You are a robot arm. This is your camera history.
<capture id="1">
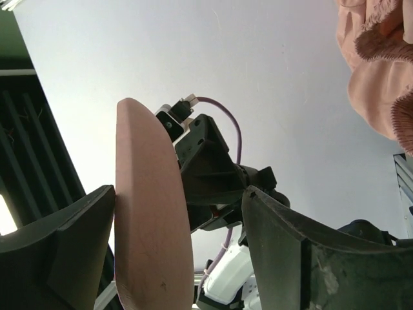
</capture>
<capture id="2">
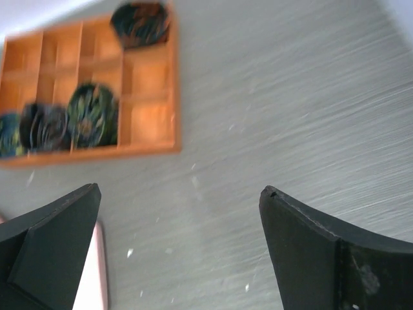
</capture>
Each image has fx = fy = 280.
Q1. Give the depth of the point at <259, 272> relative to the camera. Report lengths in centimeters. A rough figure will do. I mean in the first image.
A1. It's roughly 12 centimetres from the lens.

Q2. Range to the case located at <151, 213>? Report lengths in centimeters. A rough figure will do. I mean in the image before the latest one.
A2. Estimated at 13 centimetres.

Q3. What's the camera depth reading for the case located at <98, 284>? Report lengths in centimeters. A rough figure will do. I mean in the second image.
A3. 40 centimetres, roughly.

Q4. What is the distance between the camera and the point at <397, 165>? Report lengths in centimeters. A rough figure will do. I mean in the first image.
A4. About 64 centimetres from the camera.

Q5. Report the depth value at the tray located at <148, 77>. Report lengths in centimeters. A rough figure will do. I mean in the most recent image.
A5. Close to 50 centimetres.

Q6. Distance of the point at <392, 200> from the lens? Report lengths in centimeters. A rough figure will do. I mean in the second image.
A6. Maybe 40 centimetres.

